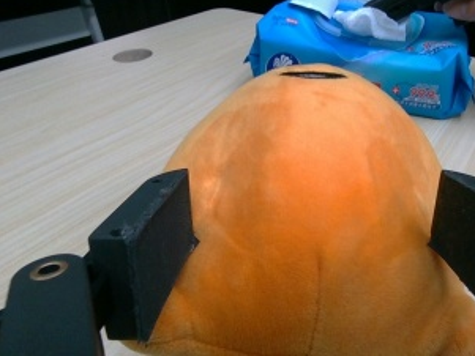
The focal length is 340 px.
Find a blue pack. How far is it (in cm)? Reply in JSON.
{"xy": [415, 68], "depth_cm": 29.1}
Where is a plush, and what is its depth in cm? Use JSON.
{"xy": [316, 278], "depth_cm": 8.3}
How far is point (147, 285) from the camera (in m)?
0.068
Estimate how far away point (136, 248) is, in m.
0.064
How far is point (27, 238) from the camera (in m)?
0.206
